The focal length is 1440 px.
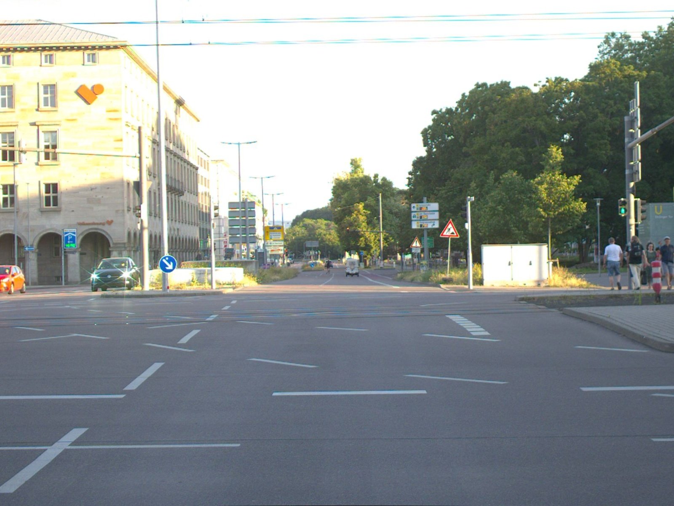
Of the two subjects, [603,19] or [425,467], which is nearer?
[425,467]

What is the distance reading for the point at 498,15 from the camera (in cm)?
2713

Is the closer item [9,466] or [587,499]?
[587,499]

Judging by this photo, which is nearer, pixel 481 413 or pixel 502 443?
pixel 502 443

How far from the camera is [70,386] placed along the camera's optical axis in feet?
49.4

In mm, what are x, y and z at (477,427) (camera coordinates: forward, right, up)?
(11363, 1106, -1363)

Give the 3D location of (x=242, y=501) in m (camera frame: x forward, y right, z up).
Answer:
(8.41, -0.55, -1.44)

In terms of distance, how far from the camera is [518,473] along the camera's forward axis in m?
9.25

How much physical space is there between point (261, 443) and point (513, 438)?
6.16 ft

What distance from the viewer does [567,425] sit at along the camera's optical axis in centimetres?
1134

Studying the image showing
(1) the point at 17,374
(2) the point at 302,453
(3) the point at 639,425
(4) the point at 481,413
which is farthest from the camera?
(1) the point at 17,374

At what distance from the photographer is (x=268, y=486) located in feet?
29.4

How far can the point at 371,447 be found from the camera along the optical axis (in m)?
10.4

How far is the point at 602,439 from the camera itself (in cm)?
1071

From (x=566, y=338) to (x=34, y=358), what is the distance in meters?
7.09

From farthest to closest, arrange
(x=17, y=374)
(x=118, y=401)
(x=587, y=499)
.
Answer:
(x=17, y=374) → (x=118, y=401) → (x=587, y=499)

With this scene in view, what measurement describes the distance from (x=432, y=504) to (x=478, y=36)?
22.7m

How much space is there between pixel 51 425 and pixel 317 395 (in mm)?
2845

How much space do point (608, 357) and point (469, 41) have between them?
46.3 ft

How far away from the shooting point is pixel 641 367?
15.9 meters

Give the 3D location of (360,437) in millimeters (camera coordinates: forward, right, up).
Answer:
(10923, 178, -1384)

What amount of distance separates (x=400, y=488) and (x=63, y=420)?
4.38m

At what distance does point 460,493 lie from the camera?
862cm
